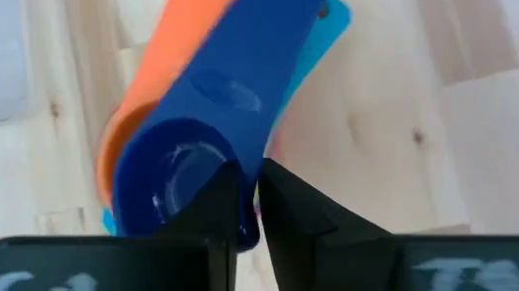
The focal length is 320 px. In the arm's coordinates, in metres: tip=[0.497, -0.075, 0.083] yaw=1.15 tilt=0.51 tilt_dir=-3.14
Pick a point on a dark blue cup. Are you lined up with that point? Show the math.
Dark blue cup: pixel (225, 124)
Where the gripper would land: (267, 165)
Error right in the picture ≈ -0.009 m
Error up in the picture ≈ 0.018 m
Picture right, in the arm's axes = (cos(yaw), sin(yaw)) = (cos(1.15), sin(1.15)) = (0.408, 0.913)
Picture up, in the arm's axes = (-sin(yaw), cos(yaw)) = (-0.913, 0.408)
Move = error right × picture right + error up × picture up = -0.009 × (0.408, 0.913) + 0.018 × (-0.913, 0.408) = (-0.020, -0.001) m
New position = tip + move = (0.497, -0.075) + (-0.020, -0.001) = (0.477, -0.076) m
Distance to move = √((-0.020)² + (-0.001)²) = 0.02002 m
Lined up (within 0.02 m)? 0.02002 ≥ 0.02, so no
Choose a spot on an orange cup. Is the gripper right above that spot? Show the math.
Orange cup: pixel (158, 85)
Where the gripper would land: (267, 165)
Error right in the picture ≈ -0.040 m
Error up in the picture ≈ 0.036 m
Picture right, in the arm's axes = (cos(yaw), sin(yaw)) = (cos(1.15), sin(1.15)) = (0.408, 0.913)
Picture up, in the arm's axes = (-sin(yaw), cos(yaw)) = (-0.913, 0.408)
Move = error right × picture right + error up × picture up = -0.040 × (0.408, 0.913) + 0.036 × (-0.913, 0.408) = (-0.049, -0.022) m
New position = tip + move = (0.497, -0.075) + (-0.049, -0.022) = (0.448, -0.097) m
Distance to move = √((-0.049)² + (-0.022)²) = 0.054 m
Lined up (within 0.02 m)? 0.054 ≥ 0.02, so no
